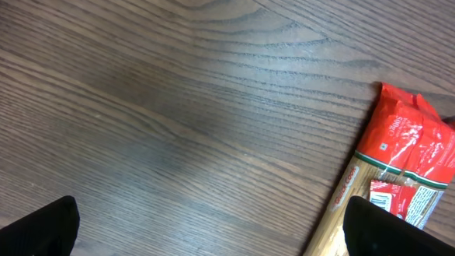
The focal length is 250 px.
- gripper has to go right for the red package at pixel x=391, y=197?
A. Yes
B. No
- A
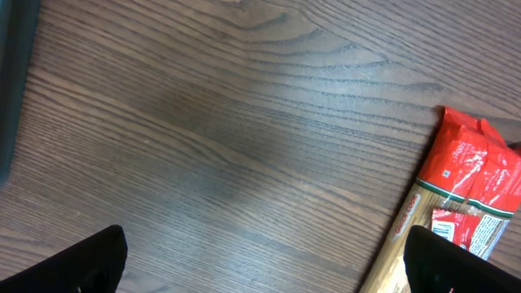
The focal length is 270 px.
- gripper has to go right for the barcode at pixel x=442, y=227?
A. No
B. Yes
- B
